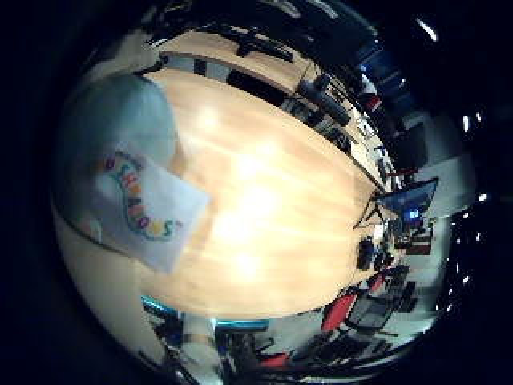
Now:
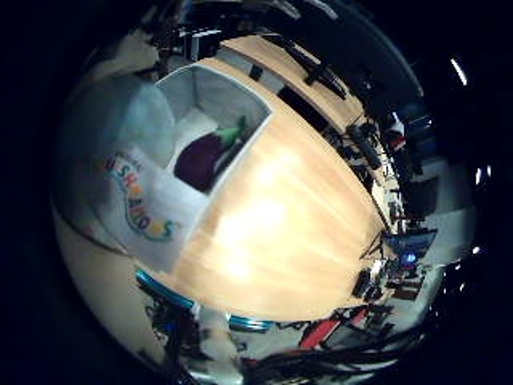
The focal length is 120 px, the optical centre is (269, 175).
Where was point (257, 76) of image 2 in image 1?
[202, 70]
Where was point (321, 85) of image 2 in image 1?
[260, 54]
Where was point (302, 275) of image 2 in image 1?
[278, 266]
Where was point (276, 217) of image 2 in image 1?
[220, 204]
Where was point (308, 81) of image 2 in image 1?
[241, 52]
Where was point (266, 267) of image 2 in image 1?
[225, 263]
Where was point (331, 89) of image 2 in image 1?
[274, 55]
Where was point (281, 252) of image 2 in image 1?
[238, 244]
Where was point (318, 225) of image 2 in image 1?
[281, 202]
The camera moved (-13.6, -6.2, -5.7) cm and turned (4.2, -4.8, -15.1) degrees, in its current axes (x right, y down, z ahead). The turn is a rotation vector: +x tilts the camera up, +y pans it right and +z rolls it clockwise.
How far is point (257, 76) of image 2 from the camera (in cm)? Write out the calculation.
Match in image 1: (202, 70)
Lens distortion: too large to triangulate
Depth by eye: about 78.8 cm
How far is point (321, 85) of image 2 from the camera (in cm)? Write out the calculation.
Match in image 1: (260, 54)
Lens distortion: too large to triangulate
Depth by eye: about 52.4 cm
